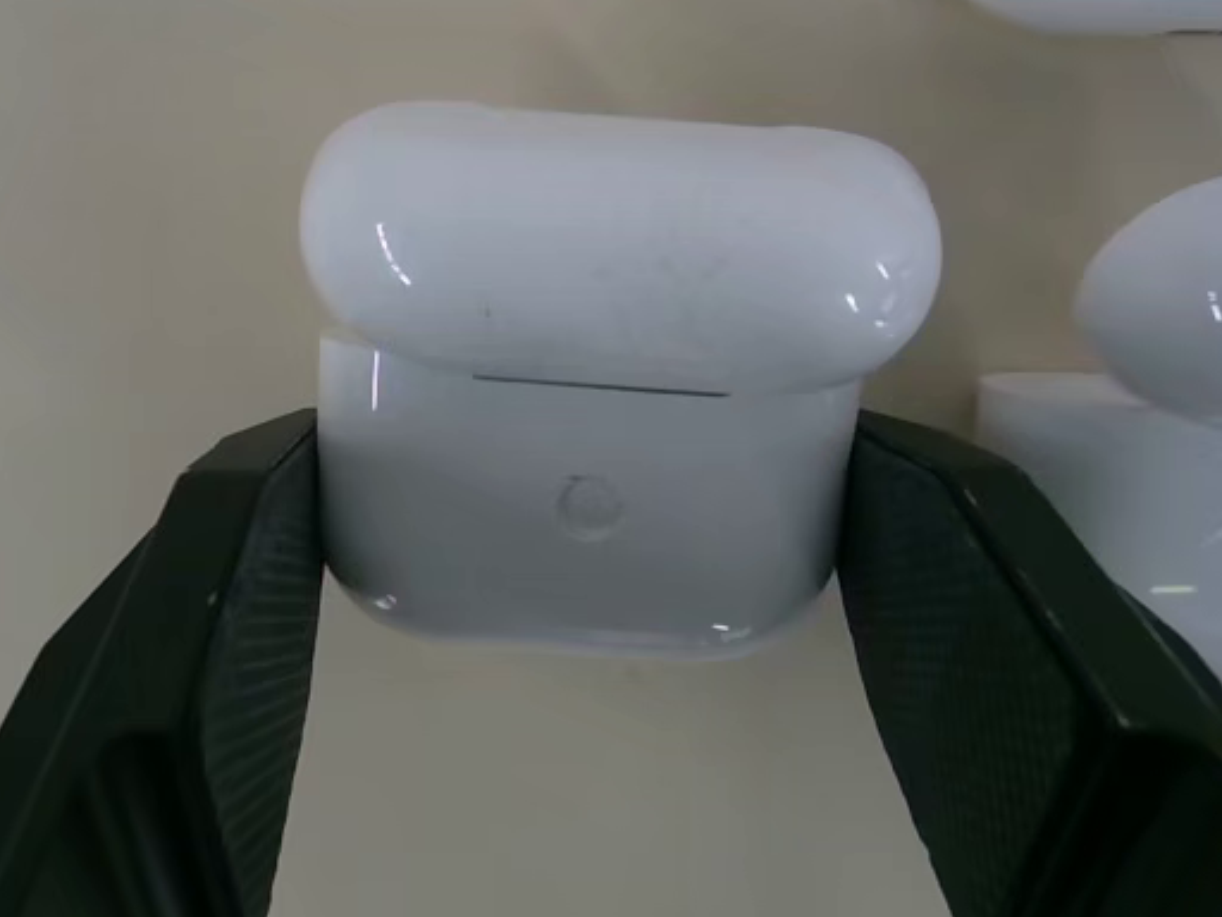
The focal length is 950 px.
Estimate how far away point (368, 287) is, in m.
0.07
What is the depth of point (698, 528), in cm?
8.4
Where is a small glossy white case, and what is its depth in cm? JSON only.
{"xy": [619, 321], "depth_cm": 7.4}
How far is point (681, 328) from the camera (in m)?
0.07
